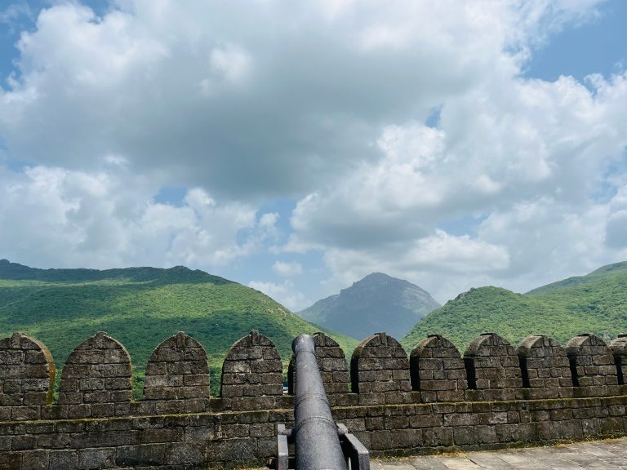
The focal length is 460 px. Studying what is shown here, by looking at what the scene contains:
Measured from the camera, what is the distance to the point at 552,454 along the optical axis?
6934mm

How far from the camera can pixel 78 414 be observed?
20.5ft

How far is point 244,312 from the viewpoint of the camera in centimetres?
5941

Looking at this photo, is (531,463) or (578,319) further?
(578,319)

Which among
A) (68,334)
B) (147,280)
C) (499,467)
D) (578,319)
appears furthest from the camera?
(147,280)

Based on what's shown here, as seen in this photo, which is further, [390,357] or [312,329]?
[312,329]

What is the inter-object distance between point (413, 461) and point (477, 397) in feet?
5.24

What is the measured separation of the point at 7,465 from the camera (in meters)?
5.93

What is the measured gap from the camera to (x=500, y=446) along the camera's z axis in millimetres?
7301

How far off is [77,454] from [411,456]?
4.70 metres

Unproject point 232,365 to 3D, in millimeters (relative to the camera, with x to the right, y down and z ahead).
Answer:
(-1195, 1927, 6742)

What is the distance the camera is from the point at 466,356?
775 centimetres

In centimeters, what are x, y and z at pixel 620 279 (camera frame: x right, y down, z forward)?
(4548, 660, 6800)

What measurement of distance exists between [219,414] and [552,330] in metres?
53.0

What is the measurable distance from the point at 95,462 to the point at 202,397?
5.10 ft

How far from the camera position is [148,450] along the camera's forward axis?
20.5 ft

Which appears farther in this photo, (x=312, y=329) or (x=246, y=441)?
(x=312, y=329)

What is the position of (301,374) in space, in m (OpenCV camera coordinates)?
(-0.12, 1.38, 4.52)

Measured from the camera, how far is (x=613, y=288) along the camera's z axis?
212 ft

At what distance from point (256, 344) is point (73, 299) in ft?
204

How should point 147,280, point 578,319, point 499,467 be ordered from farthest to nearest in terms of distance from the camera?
point 147,280
point 578,319
point 499,467

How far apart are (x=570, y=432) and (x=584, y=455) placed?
98 cm

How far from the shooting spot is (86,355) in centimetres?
641
